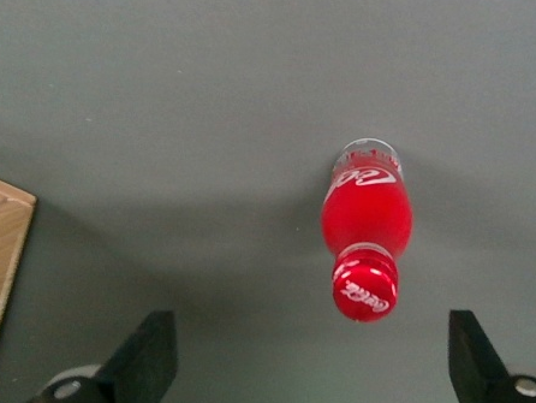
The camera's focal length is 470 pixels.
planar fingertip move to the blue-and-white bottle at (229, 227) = Blue-and-white bottle not found.
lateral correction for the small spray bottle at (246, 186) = Not in view.
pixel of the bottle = (365, 227)
